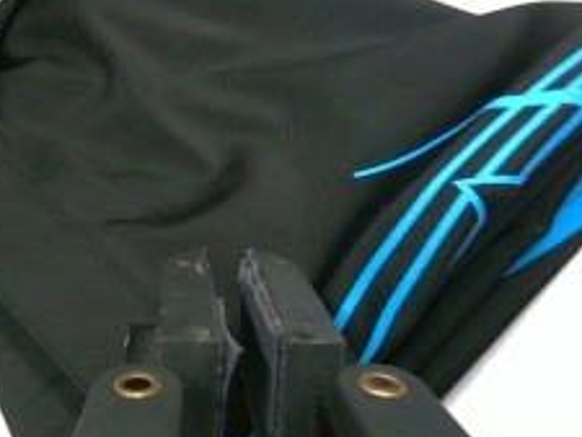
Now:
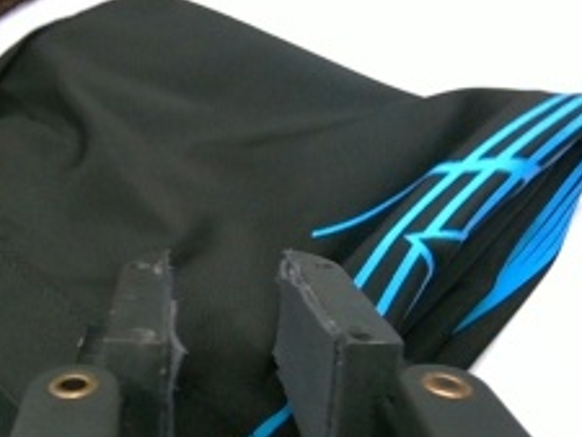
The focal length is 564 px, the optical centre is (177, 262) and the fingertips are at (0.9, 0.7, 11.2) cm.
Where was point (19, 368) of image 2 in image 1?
[55, 319]
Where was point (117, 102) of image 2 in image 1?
[142, 32]
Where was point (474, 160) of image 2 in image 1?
[539, 91]
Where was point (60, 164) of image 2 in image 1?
[87, 105]
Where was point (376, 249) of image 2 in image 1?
[421, 195]
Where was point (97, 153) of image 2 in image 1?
[123, 91]
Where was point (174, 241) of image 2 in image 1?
[209, 180]
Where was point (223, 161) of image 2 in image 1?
[257, 96]
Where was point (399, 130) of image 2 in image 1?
[453, 56]
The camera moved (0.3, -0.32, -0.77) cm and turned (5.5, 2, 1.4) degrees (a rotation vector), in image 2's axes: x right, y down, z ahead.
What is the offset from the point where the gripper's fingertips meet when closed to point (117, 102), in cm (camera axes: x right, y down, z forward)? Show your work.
Same point in image 1: (142, 32)
Lens distortion: small
Without the rotation = (142, 32) rotated by (-5.5, -2, -1.4) degrees = (119, 94)
Parallax in y = 94 − 102 = -8 px, too small to triangulate
Depth by eye ≈ 19.5 cm
Right of the camera = (x − centre x) × depth / focal length = (117 − 177) × 19.5 / 564 = -2.1 cm
Down from the camera = (y − centre y) × depth / focal length = (102 − 262) × 19.5 / 564 = -5.5 cm
From the fingertips = (right, down, depth) − fingertips = (-2.1, -5.5, 19.5) − (0.9, 0.7, 11.2) = (-3.0, -6.2, 8.3) cm
Between the fingers? no
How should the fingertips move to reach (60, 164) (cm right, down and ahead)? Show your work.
Same point in image 1: (87, 105)
Lens distortion: small
Without the rotation = (87, 105) rotated by (-5.5, -2, -1.4) degrees = (66, 164)
Parallax in x = 66 − 60 = 6 px, too small to triangulate
Depth by eye ≈ 18.6 cm
Right of the camera = (x − centre x) × depth / focal length = (60 − 177) × 18.6 / 564 = -3.9 cm
Down from the camera = (y − centre y) × depth / focal length = (164 − 262) × 18.6 / 564 = -3.2 cm
From the fingertips = (right, down, depth) − fingertips = (-3.9, -3.2, 18.6) − (0.9, 0.7, 11.2) = (-4.8, -3.9, 7.4) cm
Between the fingers? no
